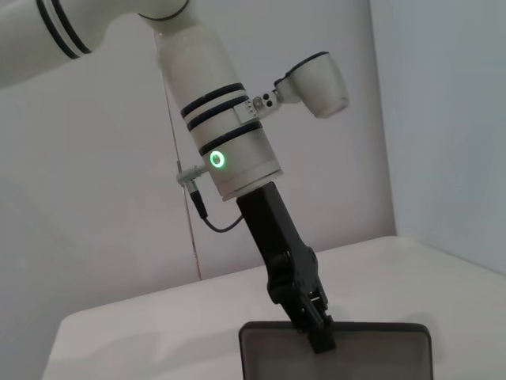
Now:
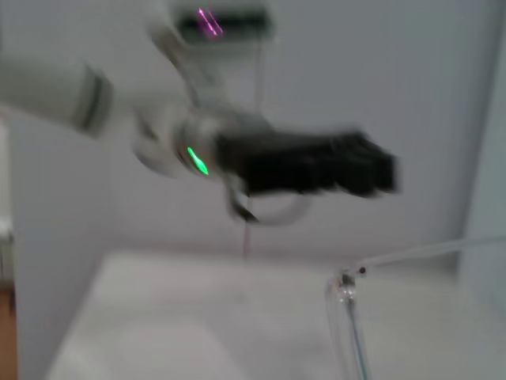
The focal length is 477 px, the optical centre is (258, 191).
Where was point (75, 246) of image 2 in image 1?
[22, 309]
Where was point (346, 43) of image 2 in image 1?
[225, 37]
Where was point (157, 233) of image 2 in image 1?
[102, 269]
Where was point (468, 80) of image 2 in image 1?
[344, 41]
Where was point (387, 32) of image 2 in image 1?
[258, 17]
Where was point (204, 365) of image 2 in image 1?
[179, 367]
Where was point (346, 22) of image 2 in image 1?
[219, 18]
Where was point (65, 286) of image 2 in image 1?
[24, 353]
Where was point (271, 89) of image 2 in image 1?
[169, 98]
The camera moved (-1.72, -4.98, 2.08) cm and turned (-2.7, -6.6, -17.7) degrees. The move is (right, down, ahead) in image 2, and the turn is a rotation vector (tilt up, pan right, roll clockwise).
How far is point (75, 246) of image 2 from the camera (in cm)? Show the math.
Same point in image 1: (22, 309)
Lens distortion: small
Without the rotation = (22, 309) rotated by (2.7, 6.6, 17.7) degrees = (68, 216)
Shift in y = 216 - 246 = -30 px
Pixels from centre = 216 - 191 = 25 px
Depth = (focal length * move down - pixels from centre * move ahead) / shift = (477 * (-4.98) - 25 * 2.08) / (-30) = (-2375.46 - 52) / (-30) = -2427.46 / (-30) = 80.9 cm
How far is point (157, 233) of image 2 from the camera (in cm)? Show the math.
Same point in image 1: (102, 269)
Lens distortion: small
Without the rotation = (102, 269) rotated by (2.7, 6.6, 17.7) degrees = (148, 203)
Shift in y = 203 - 233 = -30 px
Pixels from centre = 203 - 191 = 12 px
Depth = (focal length * move down - pixels from centre * move ahead) / shift = (477 * (-4.98) - 12 * 2.08) / (-30) = (-2375.46 - 24.96) / (-30) = -2400.42 / (-30) = 80.0 cm
